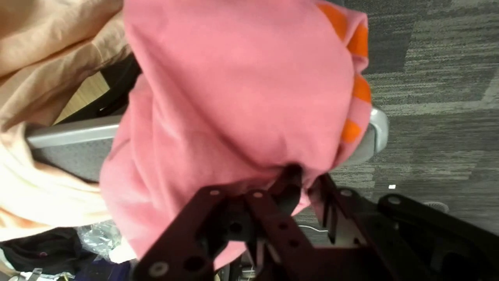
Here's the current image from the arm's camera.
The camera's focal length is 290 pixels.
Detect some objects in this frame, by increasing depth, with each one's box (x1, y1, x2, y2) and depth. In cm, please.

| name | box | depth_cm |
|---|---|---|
| beige cloth | [0, 0, 130, 240] | 24.5 |
| black bag | [0, 228, 97, 275] | 80.4 |
| clear plastic bag | [76, 220, 122, 261] | 87.0 |

